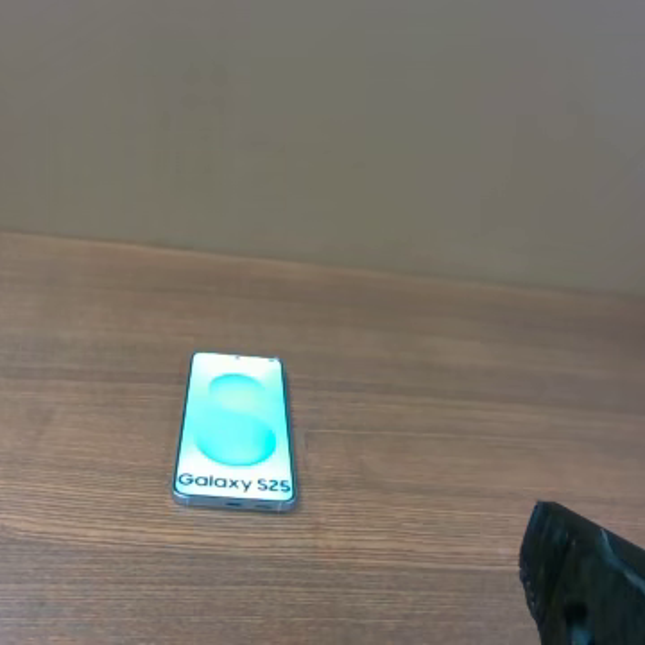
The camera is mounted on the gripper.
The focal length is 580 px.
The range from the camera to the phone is 35.2 cm.
